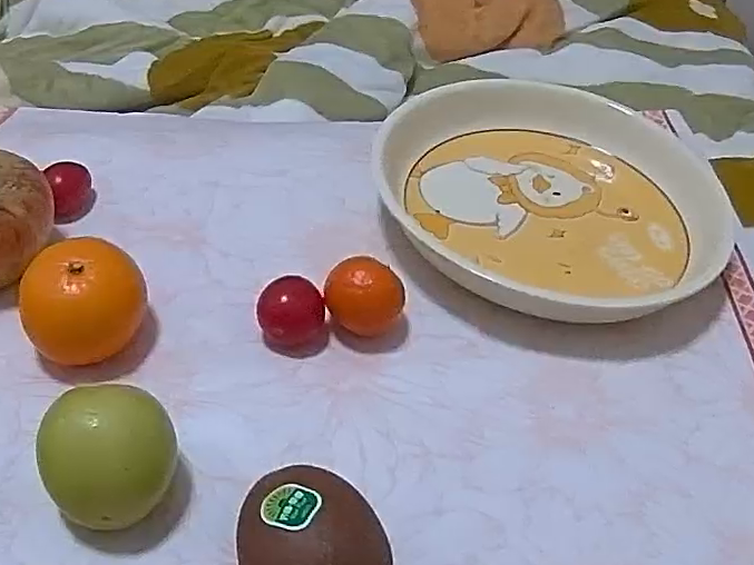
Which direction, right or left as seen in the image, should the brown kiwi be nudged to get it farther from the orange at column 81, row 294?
Right
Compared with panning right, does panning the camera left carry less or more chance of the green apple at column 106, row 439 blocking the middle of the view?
More
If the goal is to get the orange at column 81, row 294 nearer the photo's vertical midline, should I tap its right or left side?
Left
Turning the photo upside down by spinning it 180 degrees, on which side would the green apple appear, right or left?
Right
